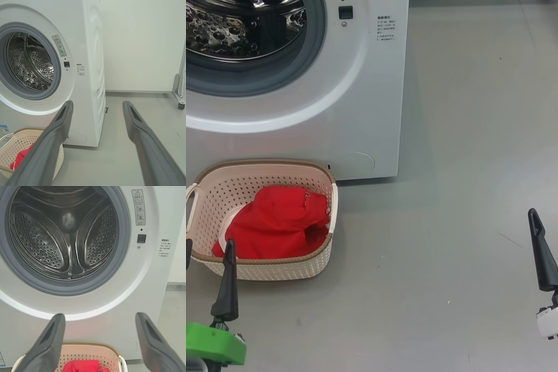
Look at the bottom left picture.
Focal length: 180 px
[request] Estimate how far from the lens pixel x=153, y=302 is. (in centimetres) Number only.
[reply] 53
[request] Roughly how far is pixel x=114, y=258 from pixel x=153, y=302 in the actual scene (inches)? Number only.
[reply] 7
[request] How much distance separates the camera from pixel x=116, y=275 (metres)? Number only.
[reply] 0.50
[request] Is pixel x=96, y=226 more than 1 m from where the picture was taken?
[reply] No.
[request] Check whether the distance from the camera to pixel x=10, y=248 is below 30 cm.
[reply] No.
